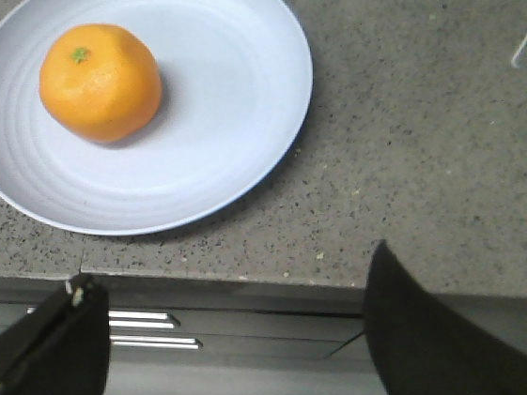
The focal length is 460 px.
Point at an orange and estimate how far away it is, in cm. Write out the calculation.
Location: (100, 83)
Edge pixels: (58, 39), (143, 125)
Size in pixels = sqrt((143 - 58)^2 + (125 - 39)^2) = 121 px
Real size: about 7.1 cm
Distance from the camera = focal length * real size / size in pixels = 460 * 7.1 / 121 = 27.0 cm
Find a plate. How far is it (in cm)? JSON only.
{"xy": [224, 39], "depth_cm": 34.1}
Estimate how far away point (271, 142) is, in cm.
28.8
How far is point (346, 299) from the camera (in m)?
0.286
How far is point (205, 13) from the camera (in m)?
0.350
